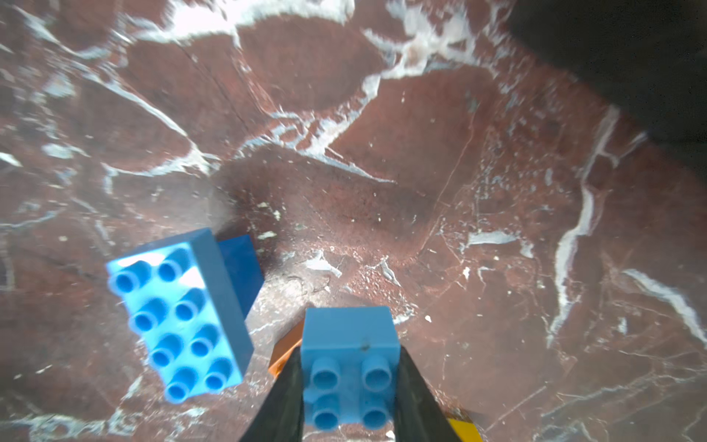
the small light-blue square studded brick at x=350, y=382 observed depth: 3 in
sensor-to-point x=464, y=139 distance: 6 in
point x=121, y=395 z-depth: 7 in
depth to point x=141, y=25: 5 in
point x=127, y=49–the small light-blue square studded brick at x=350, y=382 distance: 7 in
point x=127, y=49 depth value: 5 in
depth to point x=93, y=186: 6 in
